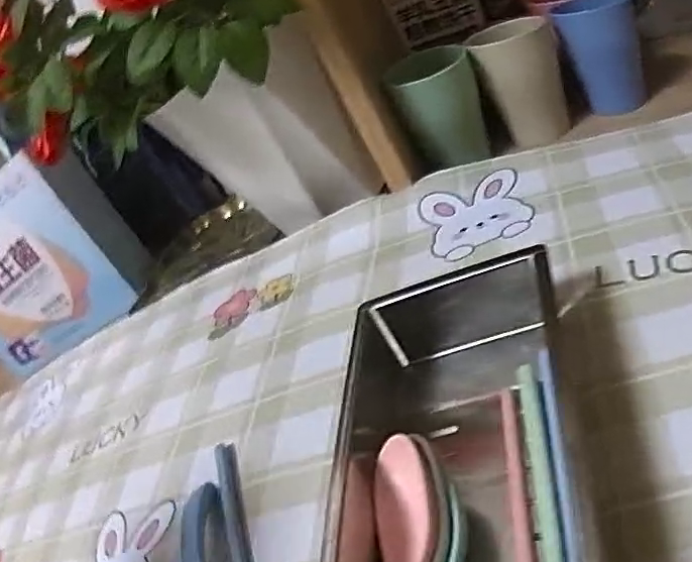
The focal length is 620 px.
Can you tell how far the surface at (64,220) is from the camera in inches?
25.9 inches
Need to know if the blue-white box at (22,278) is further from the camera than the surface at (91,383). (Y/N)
Y
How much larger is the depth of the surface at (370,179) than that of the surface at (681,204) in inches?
8.9 inches
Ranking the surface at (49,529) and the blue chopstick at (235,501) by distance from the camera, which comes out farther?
the surface at (49,529)
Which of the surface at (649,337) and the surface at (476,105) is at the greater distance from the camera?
the surface at (476,105)
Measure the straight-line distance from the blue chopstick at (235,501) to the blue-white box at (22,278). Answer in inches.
21.5 inches
